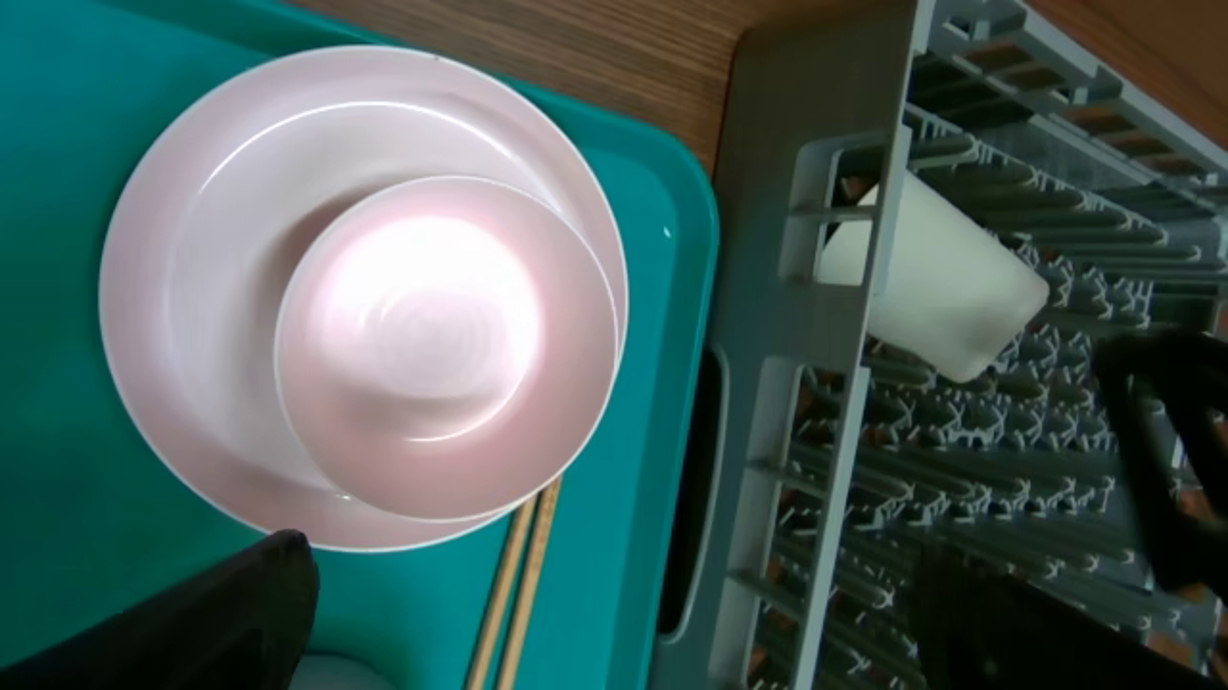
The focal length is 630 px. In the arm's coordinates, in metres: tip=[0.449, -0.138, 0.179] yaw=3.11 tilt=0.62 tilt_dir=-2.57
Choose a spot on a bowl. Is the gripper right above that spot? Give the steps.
Bowl: pixel (446, 345)
Going straight down, the gripper lands at: (389, 384)
Error right in the image ~ 0.023 m
Error up in the image ~ 0.014 m
Image right, in the arm's axes = (cos(yaw), sin(yaw)) = (cos(3.11), sin(3.11)) = (-1.000, 0.032)
Image up, in the arm's axes = (-sin(yaw), cos(yaw)) = (-0.032, -1.000)
Move = error right * image right + error up * image up = 0.023 * (-1.000, 0.032) + 0.014 * (-0.032, -1.000) = (-0.023, -0.013) m
New position = tip + move = (0.449, -0.138) + (-0.023, -0.013) = (0.426, -0.151) m
Length of the move = sqrt((-0.023)**2 + (-0.013)**2) = 0.026 m
Lined up (within 0.02 m)? 0.026 >= 0.02, so no
